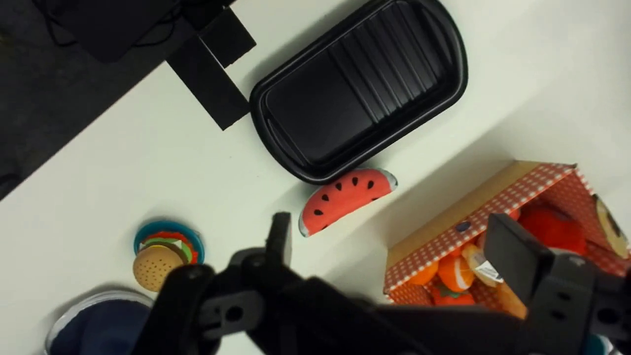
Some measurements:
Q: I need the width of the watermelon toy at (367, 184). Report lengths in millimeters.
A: About 43 millimeters.
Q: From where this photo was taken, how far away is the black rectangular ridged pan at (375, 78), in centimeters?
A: That's 44.4 centimeters.
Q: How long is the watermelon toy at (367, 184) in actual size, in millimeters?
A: Around 126 millimeters, longest side.
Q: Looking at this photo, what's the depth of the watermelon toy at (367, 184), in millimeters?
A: Somewhere near 444 millimeters.
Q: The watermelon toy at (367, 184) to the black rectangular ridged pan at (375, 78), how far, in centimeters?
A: Just about 13.1 centimeters.
